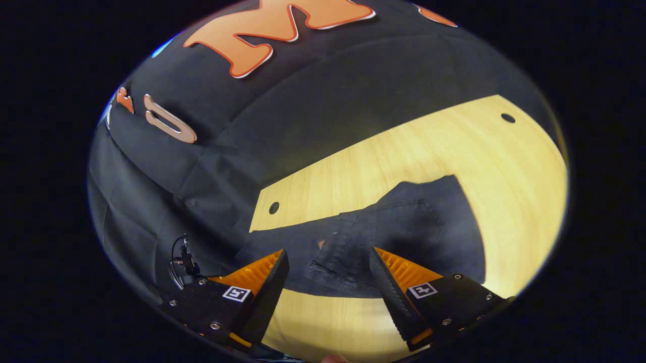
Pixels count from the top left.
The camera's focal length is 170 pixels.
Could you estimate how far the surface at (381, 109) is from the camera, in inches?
approx. 13.9 inches
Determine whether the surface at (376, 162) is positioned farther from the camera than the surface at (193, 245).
no
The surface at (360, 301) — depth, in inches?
approx. 8.5 inches
